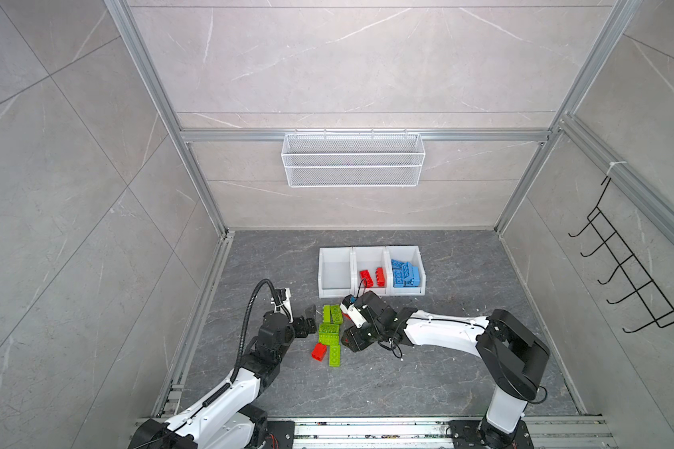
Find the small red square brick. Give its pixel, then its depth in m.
(319, 349), 0.889 m
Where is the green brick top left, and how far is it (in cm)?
(326, 309), 95.6 cm
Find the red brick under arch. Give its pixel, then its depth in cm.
(380, 272), 105.4 cm
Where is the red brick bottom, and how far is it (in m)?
(367, 280), 1.049 m
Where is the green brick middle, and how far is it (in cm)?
(323, 328), 92.7 cm
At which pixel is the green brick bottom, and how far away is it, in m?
(334, 351), 0.892 m
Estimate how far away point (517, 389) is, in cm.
47.9
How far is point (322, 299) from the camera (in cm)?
101.5
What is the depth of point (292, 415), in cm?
78.6
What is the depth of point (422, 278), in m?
0.995
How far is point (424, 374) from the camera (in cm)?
85.8
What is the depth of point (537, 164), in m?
1.009
